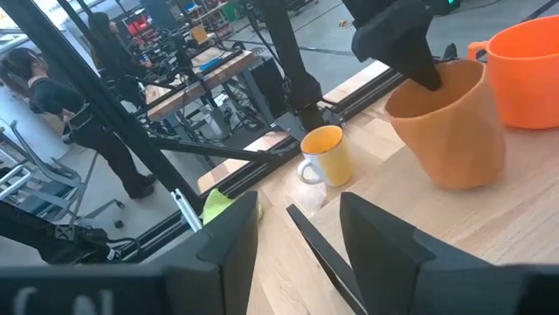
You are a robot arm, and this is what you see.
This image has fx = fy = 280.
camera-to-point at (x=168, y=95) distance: 186 centimeters
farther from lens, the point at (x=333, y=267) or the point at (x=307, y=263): the point at (x=307, y=263)
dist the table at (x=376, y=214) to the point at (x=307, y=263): 42 centimeters
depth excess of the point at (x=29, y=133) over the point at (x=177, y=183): 239 centimeters
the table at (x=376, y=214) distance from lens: 8 centimeters
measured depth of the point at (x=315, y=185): 61 centimeters
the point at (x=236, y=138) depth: 266 centimeters
